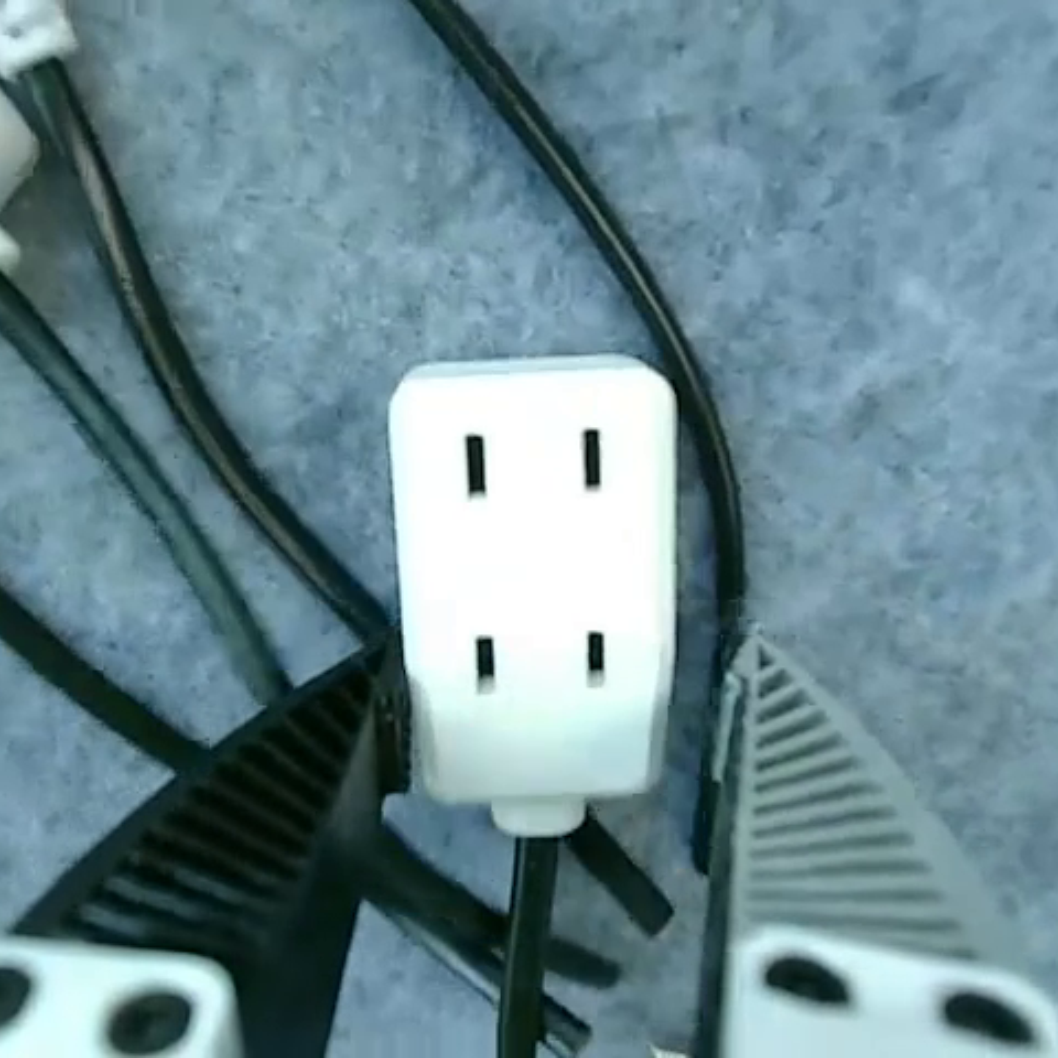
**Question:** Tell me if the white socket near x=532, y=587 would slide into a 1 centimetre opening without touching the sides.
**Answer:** no

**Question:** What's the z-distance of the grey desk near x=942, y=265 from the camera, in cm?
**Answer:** 10.9 centimetres or so.

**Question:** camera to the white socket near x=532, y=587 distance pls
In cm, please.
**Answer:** Roughly 11.0 centimetres from the viewpoint.

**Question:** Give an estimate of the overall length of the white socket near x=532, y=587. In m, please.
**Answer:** My estimate is 0.058 metres.

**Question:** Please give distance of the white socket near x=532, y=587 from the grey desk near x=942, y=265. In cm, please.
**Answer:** The distance is about 5.7 centimetres.

